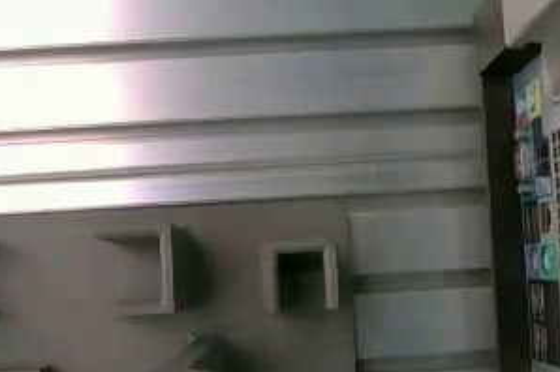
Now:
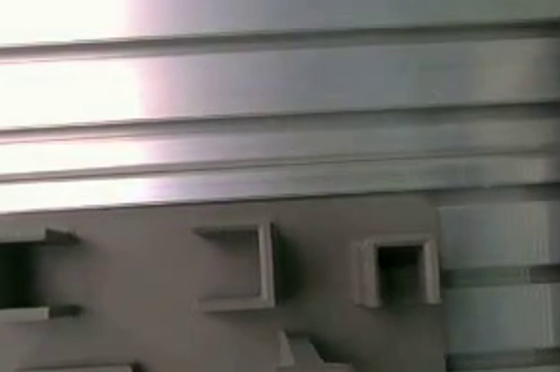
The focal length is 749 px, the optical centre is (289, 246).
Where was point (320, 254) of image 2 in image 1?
[231, 259]
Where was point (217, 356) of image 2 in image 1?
[128, 360]
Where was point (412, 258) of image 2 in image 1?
[320, 263]
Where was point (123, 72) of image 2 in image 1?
[38, 79]
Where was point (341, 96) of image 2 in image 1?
[253, 103]
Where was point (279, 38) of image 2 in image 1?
[192, 45]
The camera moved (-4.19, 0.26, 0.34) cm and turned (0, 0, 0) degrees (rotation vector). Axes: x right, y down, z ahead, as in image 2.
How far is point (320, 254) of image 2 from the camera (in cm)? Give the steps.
In image 1: (231, 259)
Lens distortion: small
Without the rotation = (231, 259) rotated by (0, 0, 0) degrees = (231, 259)
Parallax in x = 231 - 320 = -89 px
Pixels from centre = 231 - 289 = -58 px
Depth = (focal length * move right - pixels from centre * move ahead) / parallax = (749 * (-4.19) - (-58) * 0.34) / (-89) = (-3138.31 - (-19.72)) / (-89) = -3118.59 / (-89) = 35.0 cm
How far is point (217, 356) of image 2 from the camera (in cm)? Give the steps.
In image 1: (128, 360)
Lens distortion: small
Without the rotation = (128, 360) rotated by (0, 0, 0) degrees = (128, 360)
Parallax in x = 128 - 217 = -89 px
Pixels from centre = 128 - 289 = -161 px
Depth = (focal length * move right - pixels from centre * move ahead) / parallax = (749 * (-4.19) - (-161) * 0.34) / (-89) = (-3138.31 - (-54.74)) / (-89) = -3083.57 / (-89) = 34.6 cm
